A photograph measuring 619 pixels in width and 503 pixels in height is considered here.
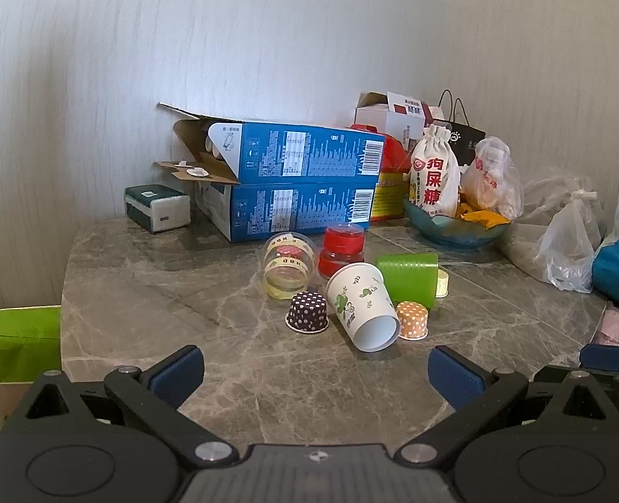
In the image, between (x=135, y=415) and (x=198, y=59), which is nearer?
(x=135, y=415)

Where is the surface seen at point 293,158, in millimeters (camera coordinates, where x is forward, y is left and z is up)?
(575, 28, 157)

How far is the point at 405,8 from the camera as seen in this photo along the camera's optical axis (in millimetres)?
880

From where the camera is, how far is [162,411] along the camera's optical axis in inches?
2.79

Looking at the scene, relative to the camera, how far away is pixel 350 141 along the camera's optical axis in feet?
2.05

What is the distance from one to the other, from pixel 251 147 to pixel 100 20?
1.470 ft

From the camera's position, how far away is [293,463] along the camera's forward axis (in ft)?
0.17

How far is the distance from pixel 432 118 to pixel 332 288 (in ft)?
2.57

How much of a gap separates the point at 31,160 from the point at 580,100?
1.35 meters

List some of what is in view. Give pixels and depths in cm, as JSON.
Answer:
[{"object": "green plastic cup", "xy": [409, 279], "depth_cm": 42.0}, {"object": "marble table", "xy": [152, 311], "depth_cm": 37.4}, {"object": "red jar", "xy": [342, 248], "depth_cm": 47.9}, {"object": "tissue pack", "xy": [157, 209], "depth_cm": 58.1}]

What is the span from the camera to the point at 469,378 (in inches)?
3.85

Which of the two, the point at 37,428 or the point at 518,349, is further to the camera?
the point at 518,349

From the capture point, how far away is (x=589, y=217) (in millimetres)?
597

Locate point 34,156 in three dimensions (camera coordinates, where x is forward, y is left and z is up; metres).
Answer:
(0.518, 0.548, 0.198)

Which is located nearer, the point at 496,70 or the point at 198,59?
the point at 198,59

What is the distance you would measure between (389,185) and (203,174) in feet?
1.36

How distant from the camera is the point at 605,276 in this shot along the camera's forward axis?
19.82 inches

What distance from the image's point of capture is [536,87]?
800mm
